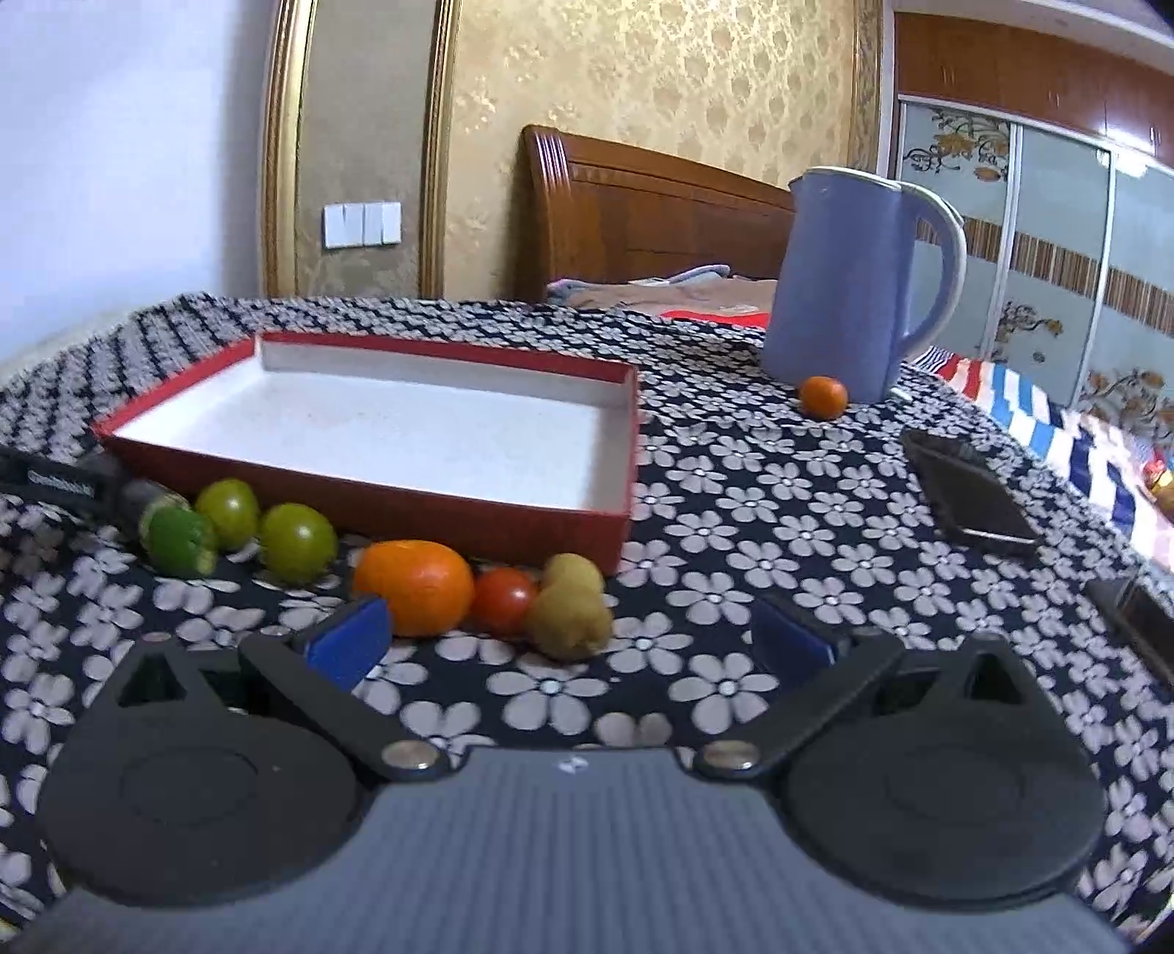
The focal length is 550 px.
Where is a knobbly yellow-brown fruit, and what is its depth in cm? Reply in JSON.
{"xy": [569, 605], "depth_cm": 18.4}
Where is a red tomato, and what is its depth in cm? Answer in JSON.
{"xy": [503, 597], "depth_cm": 19.7}
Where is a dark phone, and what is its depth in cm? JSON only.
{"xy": [969, 491], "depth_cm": 31.7}
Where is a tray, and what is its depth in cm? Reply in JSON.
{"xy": [366, 507], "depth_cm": 23.2}
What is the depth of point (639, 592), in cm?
22.9
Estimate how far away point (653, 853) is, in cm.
4.2
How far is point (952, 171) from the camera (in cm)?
246.2
